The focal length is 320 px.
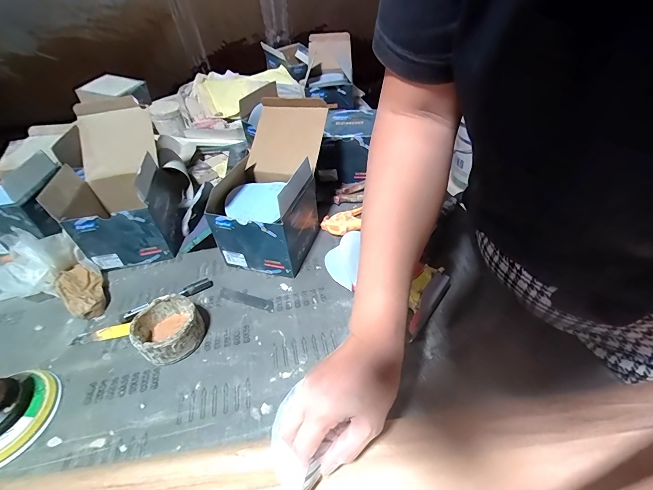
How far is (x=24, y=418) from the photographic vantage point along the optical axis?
377 millimetres

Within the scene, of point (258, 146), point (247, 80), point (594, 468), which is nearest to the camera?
point (594, 468)

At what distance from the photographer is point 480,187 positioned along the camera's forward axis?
295 millimetres

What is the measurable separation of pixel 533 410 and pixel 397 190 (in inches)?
9.93

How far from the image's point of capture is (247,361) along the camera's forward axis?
420 mm

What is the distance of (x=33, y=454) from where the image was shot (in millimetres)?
360

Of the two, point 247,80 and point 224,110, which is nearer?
point 224,110

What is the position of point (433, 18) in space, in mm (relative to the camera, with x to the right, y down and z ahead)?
(78, -165, 235)

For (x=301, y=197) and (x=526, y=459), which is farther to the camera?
(x=301, y=197)

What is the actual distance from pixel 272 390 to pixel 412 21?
39.7 cm

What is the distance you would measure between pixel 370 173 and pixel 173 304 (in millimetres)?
337

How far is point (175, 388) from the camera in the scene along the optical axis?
40.2 centimetres

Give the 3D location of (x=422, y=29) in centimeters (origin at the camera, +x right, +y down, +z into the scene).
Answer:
(7.2, -16.3, 24.4)

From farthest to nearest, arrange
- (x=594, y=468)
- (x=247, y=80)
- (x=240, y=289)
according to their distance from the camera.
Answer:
1. (x=247, y=80)
2. (x=240, y=289)
3. (x=594, y=468)

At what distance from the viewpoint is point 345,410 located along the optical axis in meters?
0.252

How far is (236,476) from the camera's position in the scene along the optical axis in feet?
0.953

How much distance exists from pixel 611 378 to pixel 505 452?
0.610 ft

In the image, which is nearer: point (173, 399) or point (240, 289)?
point (173, 399)

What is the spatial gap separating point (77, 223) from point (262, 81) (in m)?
0.728

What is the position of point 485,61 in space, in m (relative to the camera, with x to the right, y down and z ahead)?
(0.109, -0.126, 0.222)

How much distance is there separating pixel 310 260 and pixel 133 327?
27.0 centimetres

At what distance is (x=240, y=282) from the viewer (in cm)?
52.6

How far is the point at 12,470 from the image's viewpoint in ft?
1.150
